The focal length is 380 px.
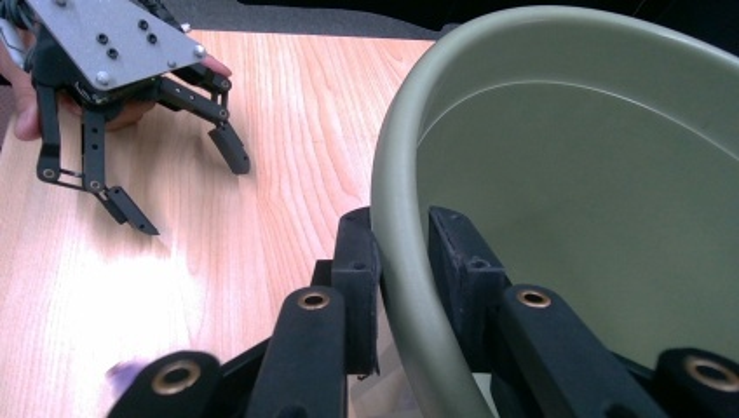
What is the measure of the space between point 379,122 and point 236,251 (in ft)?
0.617

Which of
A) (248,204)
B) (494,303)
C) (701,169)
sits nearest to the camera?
(494,303)

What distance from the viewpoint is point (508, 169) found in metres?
0.197

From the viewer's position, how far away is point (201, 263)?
0.871ft

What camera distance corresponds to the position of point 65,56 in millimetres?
208

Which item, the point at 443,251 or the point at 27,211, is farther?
the point at 27,211

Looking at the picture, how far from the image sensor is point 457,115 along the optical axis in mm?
165

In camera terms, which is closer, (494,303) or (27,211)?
(494,303)

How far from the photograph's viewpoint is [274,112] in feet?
1.161

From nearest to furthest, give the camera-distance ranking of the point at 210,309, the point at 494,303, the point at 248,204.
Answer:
the point at 494,303 < the point at 210,309 < the point at 248,204

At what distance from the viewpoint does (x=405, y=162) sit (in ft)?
0.293

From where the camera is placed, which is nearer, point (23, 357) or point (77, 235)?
point (23, 357)

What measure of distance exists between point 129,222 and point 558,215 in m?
0.266

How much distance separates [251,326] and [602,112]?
0.240 metres

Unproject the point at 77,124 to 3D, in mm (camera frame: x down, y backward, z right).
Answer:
(-56, -250, -194)

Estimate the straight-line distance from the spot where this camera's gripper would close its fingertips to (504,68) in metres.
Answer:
0.097

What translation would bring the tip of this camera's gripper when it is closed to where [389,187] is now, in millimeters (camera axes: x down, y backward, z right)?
(-11, 27, -4)

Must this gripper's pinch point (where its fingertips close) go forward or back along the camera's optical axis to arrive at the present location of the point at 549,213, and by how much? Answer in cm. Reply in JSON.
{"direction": "forward", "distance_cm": 10.0}

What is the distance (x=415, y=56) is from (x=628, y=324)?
356mm

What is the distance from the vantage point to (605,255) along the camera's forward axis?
0.702 ft

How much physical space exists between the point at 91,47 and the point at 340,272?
0.630 ft

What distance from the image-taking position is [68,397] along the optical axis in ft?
0.688

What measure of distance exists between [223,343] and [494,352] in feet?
0.706

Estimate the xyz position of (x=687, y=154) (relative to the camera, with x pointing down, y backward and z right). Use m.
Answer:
(-0.027, -0.188, 0.159)

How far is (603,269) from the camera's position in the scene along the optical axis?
21.5cm

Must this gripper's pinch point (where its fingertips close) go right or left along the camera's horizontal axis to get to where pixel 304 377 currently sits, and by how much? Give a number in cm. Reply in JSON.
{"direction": "left", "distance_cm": 1.8}

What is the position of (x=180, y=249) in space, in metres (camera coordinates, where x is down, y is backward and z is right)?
(0.029, -0.267, -0.133)
